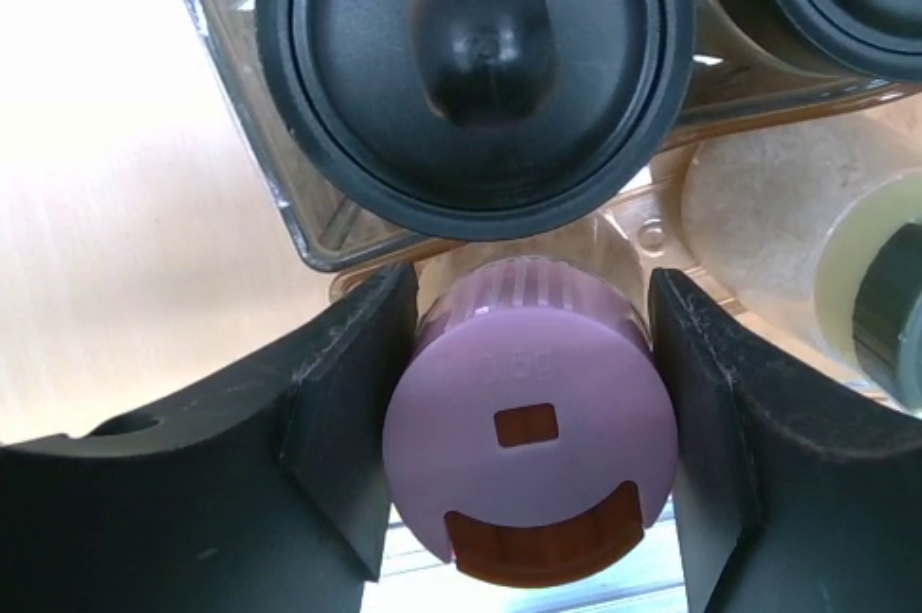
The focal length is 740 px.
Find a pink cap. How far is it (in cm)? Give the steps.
Pixel: (531, 405)
Opposite edges: (407, 371), (670, 482)
Span in the image = sqrt((670 - 407)**2 + (482 - 371)**2) = 285 px
Actual span ~ 4.2 cm
Distance = focal length * actual span / span in the image = 740 * 4.2 / 285 = 10.9 cm
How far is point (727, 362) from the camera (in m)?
0.095
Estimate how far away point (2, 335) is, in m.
0.217
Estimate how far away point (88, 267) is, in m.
0.215
